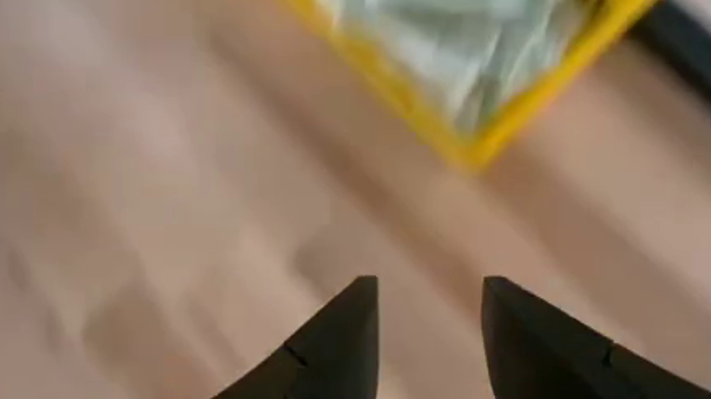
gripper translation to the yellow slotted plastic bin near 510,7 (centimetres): right: 4, up: 6, forward: 13
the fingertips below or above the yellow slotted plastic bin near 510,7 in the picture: below
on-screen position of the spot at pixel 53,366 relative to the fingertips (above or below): below
